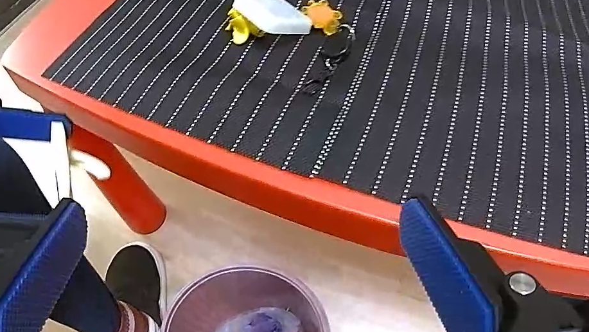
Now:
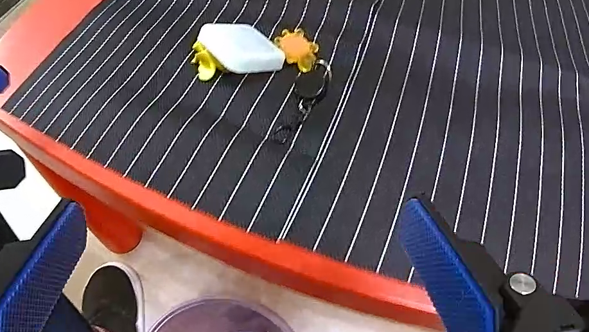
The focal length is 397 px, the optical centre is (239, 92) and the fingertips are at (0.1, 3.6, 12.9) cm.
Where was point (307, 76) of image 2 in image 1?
[332, 38]
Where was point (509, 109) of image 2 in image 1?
[516, 73]
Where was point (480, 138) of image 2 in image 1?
[489, 97]
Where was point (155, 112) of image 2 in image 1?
[193, 72]
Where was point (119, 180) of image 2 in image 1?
[161, 130]
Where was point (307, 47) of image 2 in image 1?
[331, 15]
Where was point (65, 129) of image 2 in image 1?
[106, 90]
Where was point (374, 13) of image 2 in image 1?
out of view
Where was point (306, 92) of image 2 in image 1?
[332, 52]
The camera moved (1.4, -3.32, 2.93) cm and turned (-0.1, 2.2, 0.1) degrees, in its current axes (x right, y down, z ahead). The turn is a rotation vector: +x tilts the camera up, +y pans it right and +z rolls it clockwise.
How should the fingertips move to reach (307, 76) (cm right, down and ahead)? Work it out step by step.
In image 1: (332, 38)
Lens distortion: small
Without the rotation = (332, 38) rotated by (0.1, -2.2, -0.1) degrees = (316, 38)
Shift in y = 38 − 76 = -38 px
Pixels from centre = 38 − 92 = -54 px
Depth = (focal length × move down − pixels from centre × move ahead) / shift = (397 × (-3.32) − (-54) × 2.93) / (-38) = (-1318.04 − (-158.22)) / (-38) = -1159.82 / (-38) = 30.5 cm
Right of the camera = (x − centre x) × depth / focal length = (307 − 239) × 30.5 / 397 = 5.2 cm
Down from the camera = (y − centre y) × depth / focal length = (76 − 92) × 30.5 / 397 = -1.2 cm
From the fingertips = (right, down, depth) − fingertips = (5.2, -1.2, 30.5) − (0.1, 3.6, 12.9) = (5.1, -4.8, 17.6) cm
Between the fingers? no
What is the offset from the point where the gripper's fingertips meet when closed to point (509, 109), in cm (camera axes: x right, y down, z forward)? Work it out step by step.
In image 1: (516, 73)
Lens distortion: too large to triangulate
Depth ≈ 25.5 cm
Right of the camera ≈ 20.9 cm
Down from the camera ≈ 1.3 cm
From the fingertips = (right, down, depth) − fingertips = (20.9, 1.3, 25.5) − (0.1, 3.6, 12.9) = (20.8, -2.3, 12.6) cm
Between the fingers? no
